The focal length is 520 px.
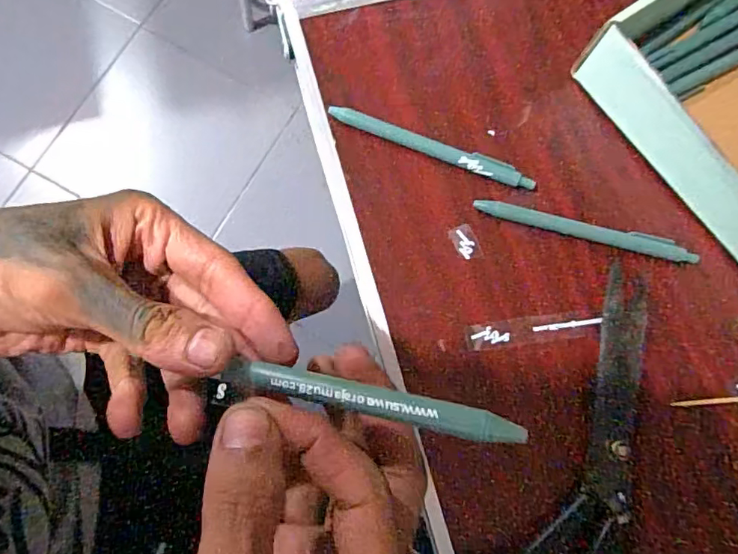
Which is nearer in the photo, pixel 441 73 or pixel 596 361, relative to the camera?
pixel 596 361

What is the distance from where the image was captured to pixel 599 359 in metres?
0.344

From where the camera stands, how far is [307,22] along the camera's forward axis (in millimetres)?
381

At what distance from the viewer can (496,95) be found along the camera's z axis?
399mm

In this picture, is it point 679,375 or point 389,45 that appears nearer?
point 679,375

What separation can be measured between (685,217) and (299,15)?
0.298 metres

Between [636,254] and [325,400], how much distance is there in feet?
0.873

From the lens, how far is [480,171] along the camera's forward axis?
14.13 inches

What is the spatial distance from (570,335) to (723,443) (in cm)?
10.6

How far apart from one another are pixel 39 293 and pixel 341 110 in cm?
24.1

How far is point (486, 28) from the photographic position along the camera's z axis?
0.401 metres

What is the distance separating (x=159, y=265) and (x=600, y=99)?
31.5 centimetres

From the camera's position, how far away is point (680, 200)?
14.57 inches

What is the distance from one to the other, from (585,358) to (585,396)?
0.024 m

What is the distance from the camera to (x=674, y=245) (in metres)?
0.362

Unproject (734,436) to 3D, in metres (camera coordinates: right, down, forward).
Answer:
(0.218, 0.096, 0.338)

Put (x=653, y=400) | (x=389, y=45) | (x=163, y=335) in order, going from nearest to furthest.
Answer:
(x=163, y=335) < (x=653, y=400) < (x=389, y=45)

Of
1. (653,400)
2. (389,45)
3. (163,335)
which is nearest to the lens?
(163,335)

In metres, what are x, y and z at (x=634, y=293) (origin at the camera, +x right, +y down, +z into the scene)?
(0.167, 0.010, 0.353)

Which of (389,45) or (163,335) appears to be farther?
(389,45)

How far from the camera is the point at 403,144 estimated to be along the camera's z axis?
363 mm

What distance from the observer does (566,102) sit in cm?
38.8

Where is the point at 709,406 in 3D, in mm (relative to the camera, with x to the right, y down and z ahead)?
(206, 80, 342)
